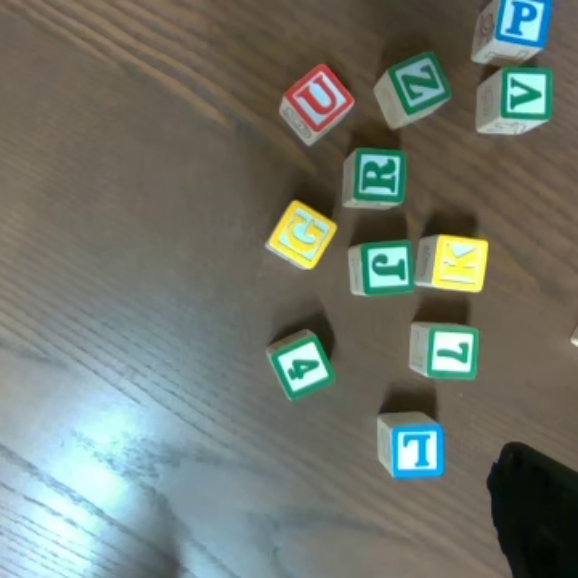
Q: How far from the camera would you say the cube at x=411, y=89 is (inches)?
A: Around 11.7 inches.
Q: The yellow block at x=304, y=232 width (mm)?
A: Close to 29 millimeters.
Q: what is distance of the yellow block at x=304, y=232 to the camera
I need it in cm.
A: Close to 29.9 centimeters.
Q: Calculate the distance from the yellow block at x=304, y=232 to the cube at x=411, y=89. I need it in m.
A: They're about 0.102 meters apart.
